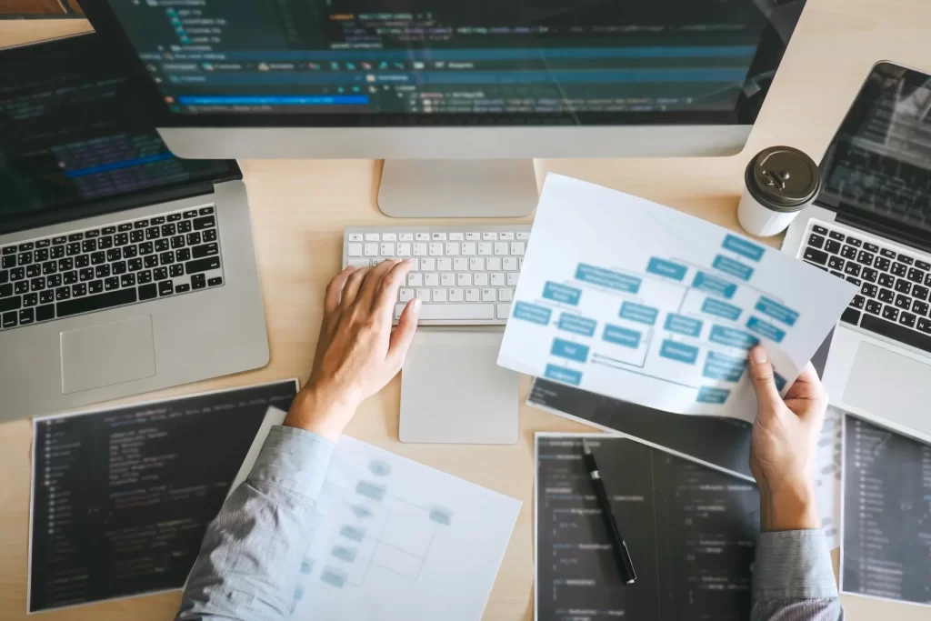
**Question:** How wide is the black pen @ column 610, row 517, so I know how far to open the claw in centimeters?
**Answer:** 1.0 centimetres

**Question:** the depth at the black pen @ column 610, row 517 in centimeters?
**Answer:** 77.5 centimetres

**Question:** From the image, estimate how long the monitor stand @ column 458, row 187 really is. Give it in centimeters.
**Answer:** 18.0 centimetres

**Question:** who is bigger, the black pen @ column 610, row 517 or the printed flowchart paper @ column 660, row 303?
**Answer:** the printed flowchart paper

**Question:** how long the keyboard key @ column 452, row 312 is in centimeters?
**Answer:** 10.7 centimetres

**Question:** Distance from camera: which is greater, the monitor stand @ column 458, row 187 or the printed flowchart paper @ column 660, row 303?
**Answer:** the monitor stand

